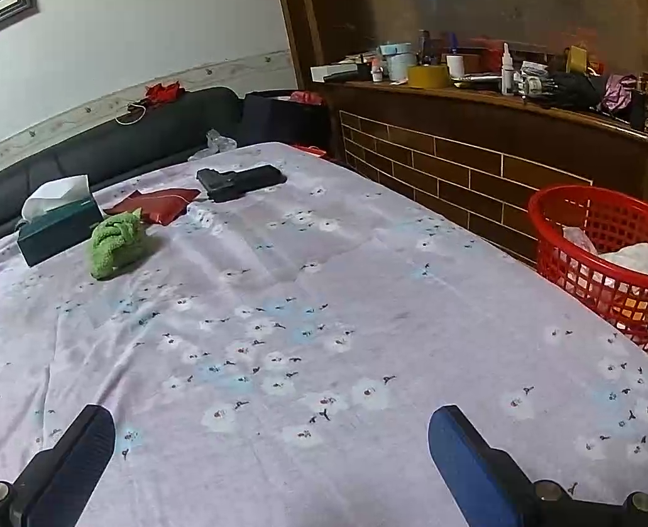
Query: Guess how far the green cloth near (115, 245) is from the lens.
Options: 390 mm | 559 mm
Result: 390 mm
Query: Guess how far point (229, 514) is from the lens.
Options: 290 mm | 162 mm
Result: 162 mm
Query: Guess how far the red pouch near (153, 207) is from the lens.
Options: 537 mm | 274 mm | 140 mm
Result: 537 mm
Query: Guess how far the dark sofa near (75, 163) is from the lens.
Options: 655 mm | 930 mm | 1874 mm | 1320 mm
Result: 1320 mm
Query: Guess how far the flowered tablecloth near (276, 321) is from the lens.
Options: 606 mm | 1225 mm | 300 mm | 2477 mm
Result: 300 mm
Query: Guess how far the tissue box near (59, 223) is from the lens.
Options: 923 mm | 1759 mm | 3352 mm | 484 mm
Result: 484 mm
